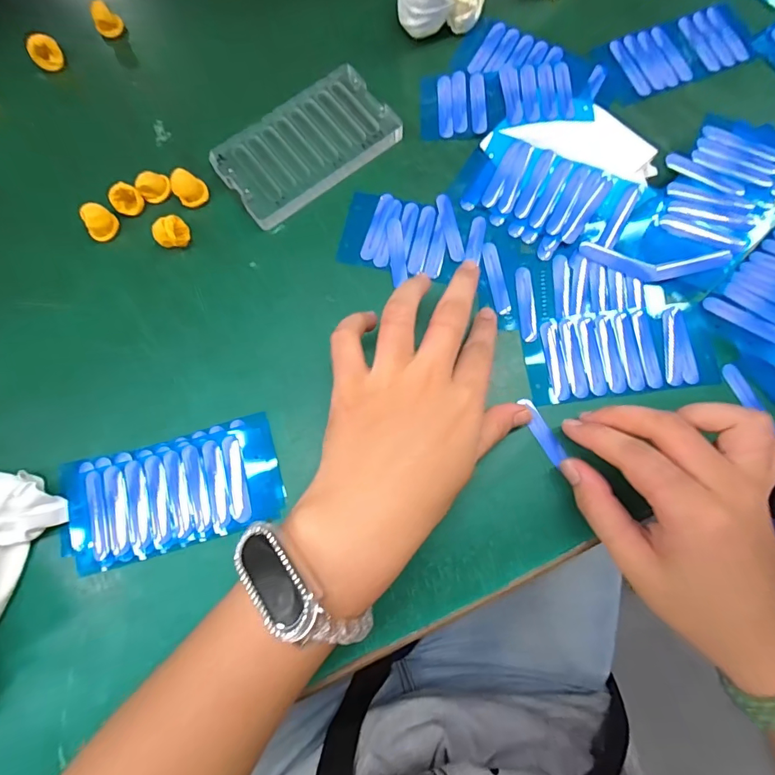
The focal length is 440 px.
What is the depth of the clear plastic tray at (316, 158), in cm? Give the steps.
Edge pixels: (242, 205), (386, 104)
Real size ≈ 12.4 cm
Size in pixels = √((386 − 242)² + (205 − 104)²) = 176 px
Depth = focal length × real size / size in pixels = 440 × 12.4 / 176 = 31.0 cm
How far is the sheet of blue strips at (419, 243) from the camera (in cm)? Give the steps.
Edge pixels: (340, 240), (481, 243)
Real size ≈ 9.6 cm
Size in pixels = √((481 − 340)² + (243 − 240)²) = 141 px
Depth = focal length × real size / size in pixels = 440 × 9.6 / 141 = 30.0 cm
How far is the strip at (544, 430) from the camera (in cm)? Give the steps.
Edge pixels: (519, 399), (562, 463)
Real size ≈ 4.7 cm
Size in pixels = √((562 − 519)² + (463 − 399)²) = 77 px
Depth = focal length × real size / size in pixels = 440 × 4.7 / 77 = 26.9 cm
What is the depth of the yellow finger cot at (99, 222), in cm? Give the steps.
Edge pixels: (82, 222), (119, 222)
Real size ≈ 2.5 cm
Size in pixels = 119 − 82 = 37 px
Depth = focal length × real size / size in pixels = 440 × 2.5 / 37 = 29.7 cm
